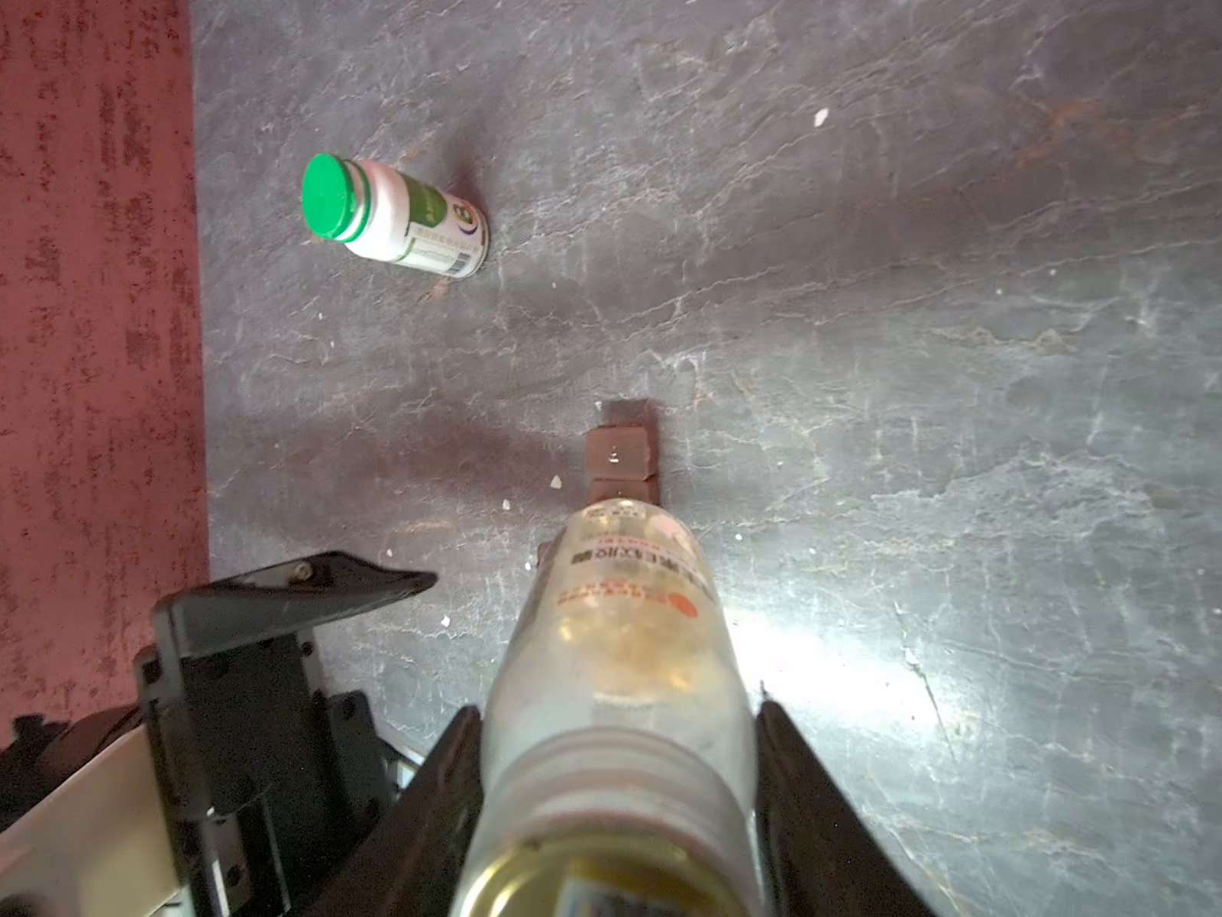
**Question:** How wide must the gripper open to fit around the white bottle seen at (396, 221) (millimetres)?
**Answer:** 48 millimetres

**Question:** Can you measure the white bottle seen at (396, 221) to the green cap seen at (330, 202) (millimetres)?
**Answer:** 34 millimetres

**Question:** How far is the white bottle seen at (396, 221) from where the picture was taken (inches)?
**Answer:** 11.6 inches

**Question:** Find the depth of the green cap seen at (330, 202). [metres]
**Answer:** 0.276 metres

